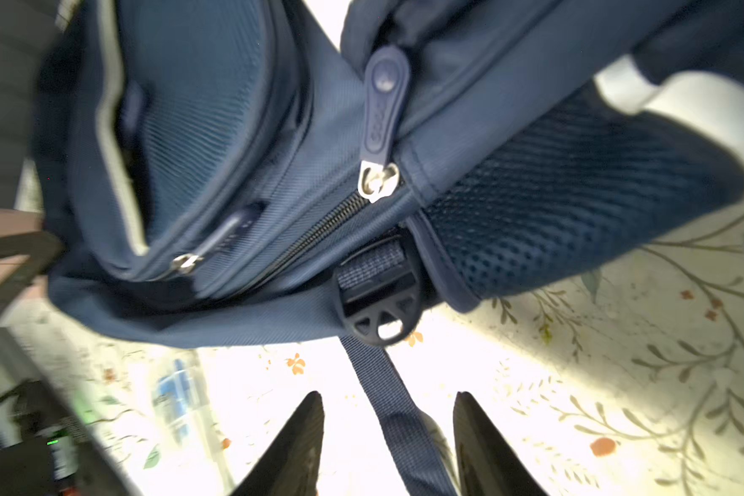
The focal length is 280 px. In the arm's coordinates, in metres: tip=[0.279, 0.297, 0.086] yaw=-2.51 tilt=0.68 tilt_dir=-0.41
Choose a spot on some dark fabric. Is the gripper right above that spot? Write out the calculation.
Dark fabric: pixel (417, 460)
Spot straight below the gripper: (436, 353)
Offset right in the picture ~ -0.010 m
Offset up in the picture ~ -0.052 m
Picture right, in the arm's axes = (cos(yaw), sin(yaw)) = (cos(-2.51), sin(-2.51)) = (-0.807, -0.590)
Picture up, in the arm's axes = (-sin(yaw), cos(yaw)) = (0.590, -0.807)
Move = offset right * picture right + offset up * picture up = -0.010 * (-0.807, -0.590) + (-0.052) * (0.590, -0.807) = (-0.023, 0.048) m
Goal = tip + move = (0.279, 0.297) + (-0.023, 0.048) = (0.256, 0.345) m
Length of the move = sqrt((-0.023)**2 + 0.048**2) = 0.053 m
Lined up (within 0.02 m)? 0.053 >= 0.02, so no
